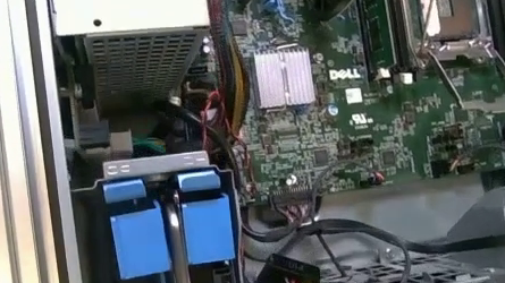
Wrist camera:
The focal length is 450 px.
**Measured side to side, is the small silver heatsink larger than 9.2 centimetres?**
No

**distance from camera to the small silver heatsink?**
Around 34.1 centimetres

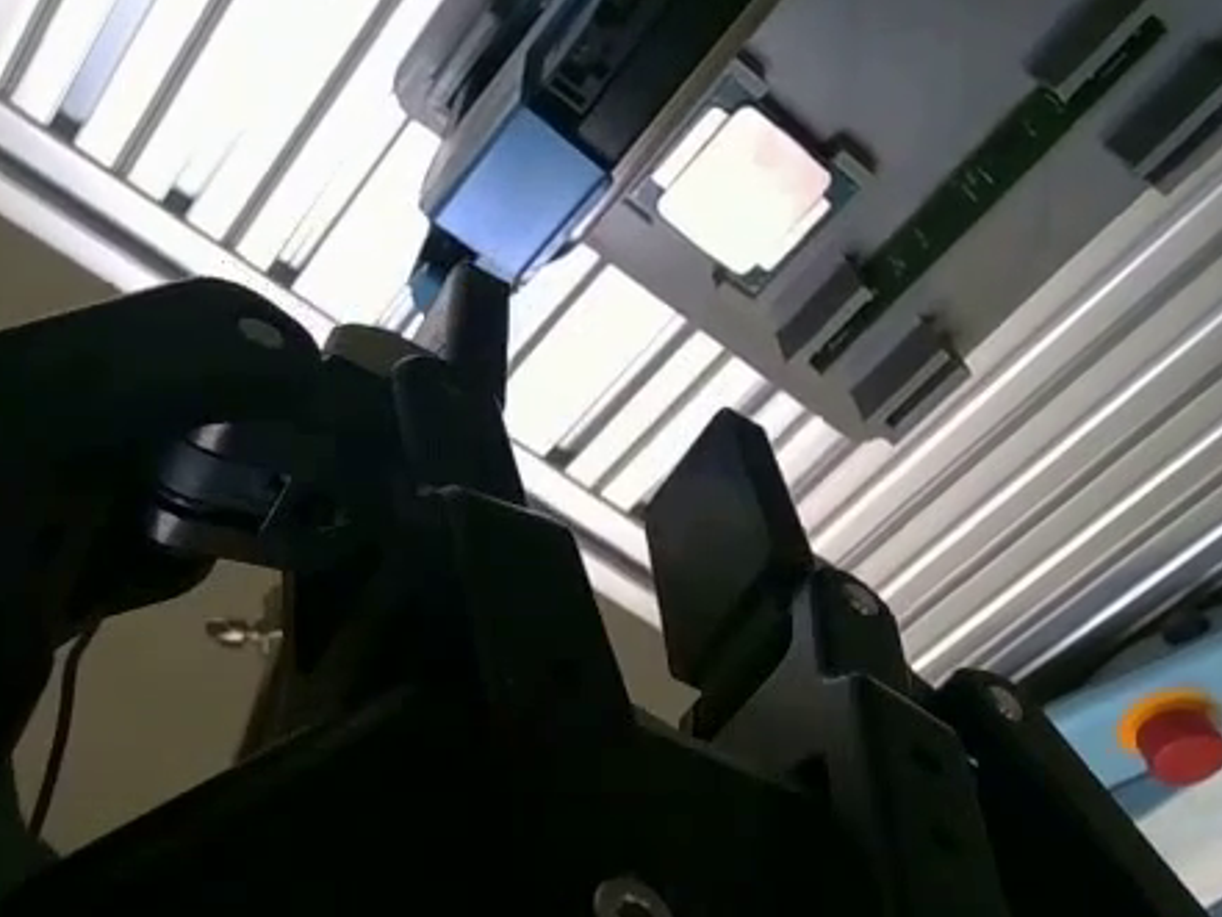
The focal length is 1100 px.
**Measured side to side, is the red button larger than 6 centimetres?**
No

**distance from camera to the red button?**
Around 39.8 centimetres

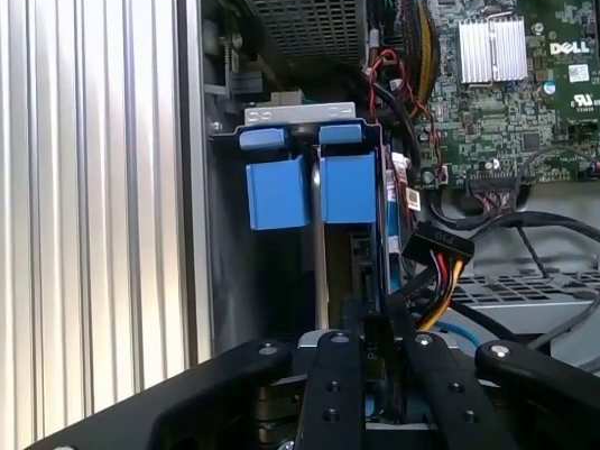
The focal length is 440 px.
**distance from camera to the small silver heatsink near (492, 45)?**
Around 30.4 centimetres

